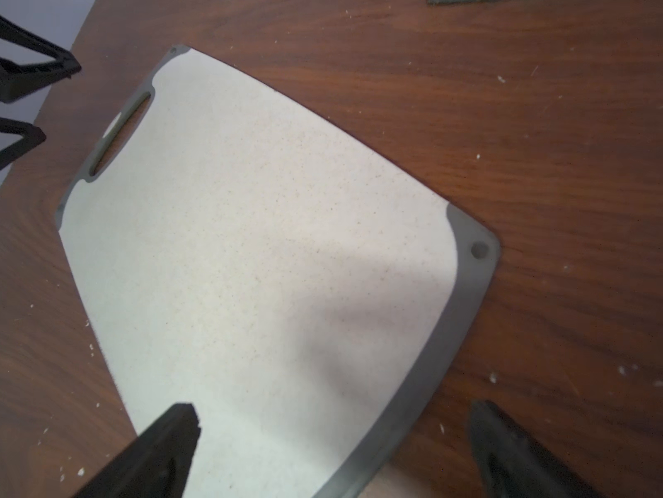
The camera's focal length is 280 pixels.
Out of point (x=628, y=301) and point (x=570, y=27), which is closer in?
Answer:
point (x=628, y=301)
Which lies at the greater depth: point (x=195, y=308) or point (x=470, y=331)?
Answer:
point (x=195, y=308)
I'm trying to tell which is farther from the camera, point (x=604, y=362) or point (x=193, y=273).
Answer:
point (x=193, y=273)
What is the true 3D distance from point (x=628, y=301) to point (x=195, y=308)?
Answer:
21.3cm
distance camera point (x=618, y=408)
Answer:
10.1cm
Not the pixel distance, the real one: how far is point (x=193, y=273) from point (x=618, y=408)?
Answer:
21.6cm
